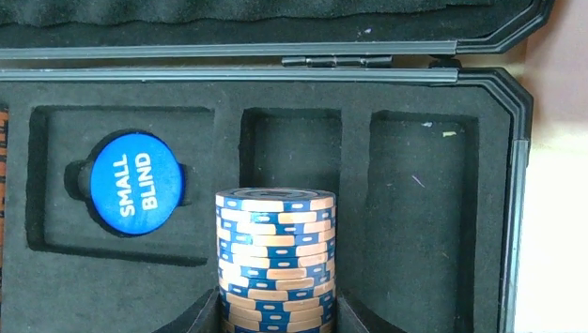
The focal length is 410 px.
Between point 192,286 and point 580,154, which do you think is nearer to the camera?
point 192,286

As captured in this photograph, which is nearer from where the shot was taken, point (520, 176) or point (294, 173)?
point (520, 176)

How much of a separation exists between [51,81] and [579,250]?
260mm

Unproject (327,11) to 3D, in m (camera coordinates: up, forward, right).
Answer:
(0.061, 0.164, 0.013)

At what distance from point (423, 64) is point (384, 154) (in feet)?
0.131

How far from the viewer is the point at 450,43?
0.152 meters

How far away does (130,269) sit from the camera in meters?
0.174

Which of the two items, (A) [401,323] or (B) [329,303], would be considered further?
(A) [401,323]

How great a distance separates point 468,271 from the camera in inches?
6.22

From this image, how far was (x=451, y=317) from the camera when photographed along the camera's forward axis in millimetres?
168

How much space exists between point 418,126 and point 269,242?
3.70 inches

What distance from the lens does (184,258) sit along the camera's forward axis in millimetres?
180

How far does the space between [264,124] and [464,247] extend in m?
0.098

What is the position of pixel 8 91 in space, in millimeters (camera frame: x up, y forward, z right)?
(35, 190, -134)

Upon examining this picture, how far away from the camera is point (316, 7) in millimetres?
164

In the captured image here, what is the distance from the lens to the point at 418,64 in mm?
161

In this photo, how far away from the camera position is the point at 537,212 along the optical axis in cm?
19.5

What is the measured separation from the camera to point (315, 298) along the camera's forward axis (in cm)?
12.1

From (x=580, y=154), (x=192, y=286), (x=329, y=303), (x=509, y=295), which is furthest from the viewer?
(x=580, y=154)

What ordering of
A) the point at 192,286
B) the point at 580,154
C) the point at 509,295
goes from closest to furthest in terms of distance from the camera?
1. the point at 509,295
2. the point at 192,286
3. the point at 580,154

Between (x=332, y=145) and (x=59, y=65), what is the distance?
13.0 centimetres

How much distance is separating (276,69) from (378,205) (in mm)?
72

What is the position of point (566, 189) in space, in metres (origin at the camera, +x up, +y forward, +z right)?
(-0.011, 0.194, 0.129)
